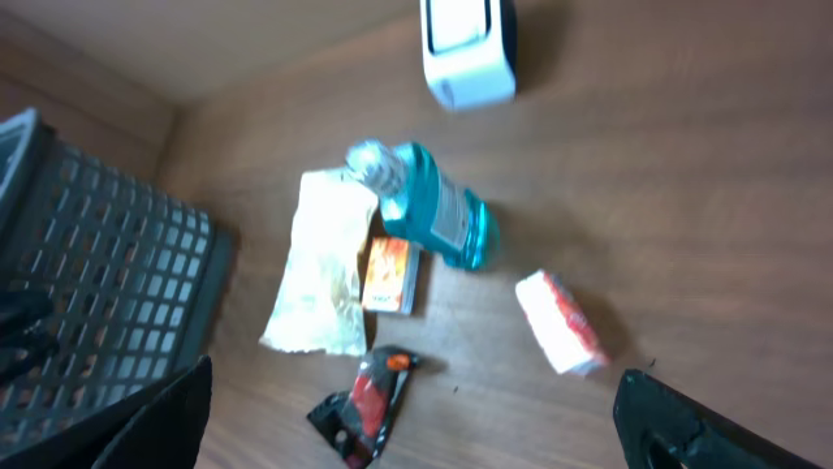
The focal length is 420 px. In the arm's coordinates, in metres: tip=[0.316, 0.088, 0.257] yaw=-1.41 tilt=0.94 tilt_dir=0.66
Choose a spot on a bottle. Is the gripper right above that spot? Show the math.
Bottle: pixel (435, 214)
Spot straight below the gripper: (615, 391)
Error right in the picture ≈ -0.096 m
Error up in the picture ≈ 0.129 m
Picture right, in the arm's axes = (cos(yaw), sin(yaw)) = (cos(-1.41), sin(-1.41)) = (0.160, -0.987)
Picture up, in the arm's axes = (-sin(yaw), cos(yaw)) = (0.987, 0.160)
Move = error right × picture right + error up × picture up = -0.096 × (0.160, -0.987) + 0.129 × (0.987, 0.160) = (0.112, 0.115) m
New position = tip + move = (0.316, 0.088) + (0.112, 0.115) = (0.428, 0.203) m
Length of the move = √(0.112² + 0.115²) = 0.161 m
Lined up (within 0.02 m)? 0.161 ≥ 0.02, so no
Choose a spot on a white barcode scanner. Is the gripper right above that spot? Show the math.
White barcode scanner: pixel (470, 26)
Spot straight below the gripper: (615, 391)
Error right in the picture ≈ -0.072 m
Error up in the picture ≈ 0.337 m
Picture right, in the arm's axes = (cos(yaw), sin(yaw)) = (cos(-1.41), sin(-1.41)) = (0.160, -0.987)
Picture up, in the arm's axes = (-sin(yaw), cos(yaw)) = (0.987, 0.160)
Move = error right × picture right + error up × picture up = -0.072 × (0.160, -0.987) + 0.337 × (0.987, 0.160) = (0.321, 0.125) m
New position = tip + move = (0.316, 0.088) + (0.321, 0.125) = (0.637, 0.213) m
Length of the move = √(0.321² + 0.125²) = 0.344 m
Lined up (within 0.02 m)? 0.344 ≥ 0.02, so no
